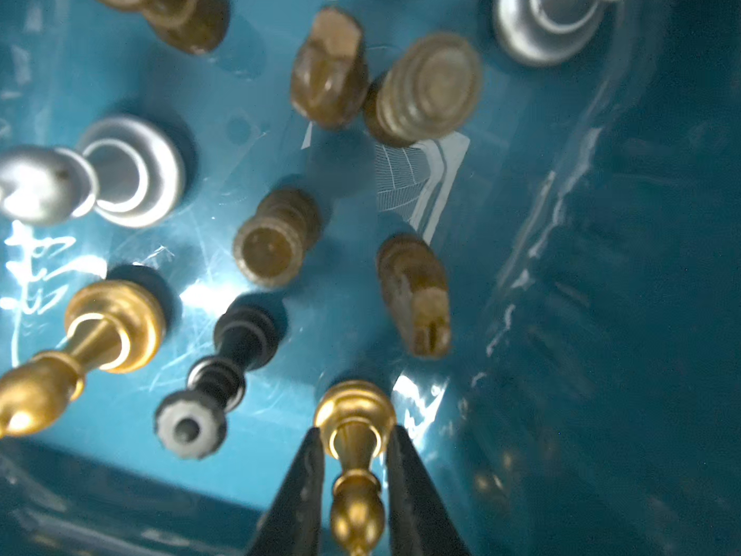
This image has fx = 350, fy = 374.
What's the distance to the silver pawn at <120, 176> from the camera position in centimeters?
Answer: 7.9 centimetres
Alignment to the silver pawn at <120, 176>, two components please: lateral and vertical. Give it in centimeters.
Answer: Left by 5.4 centimetres / up by 6.5 centimetres
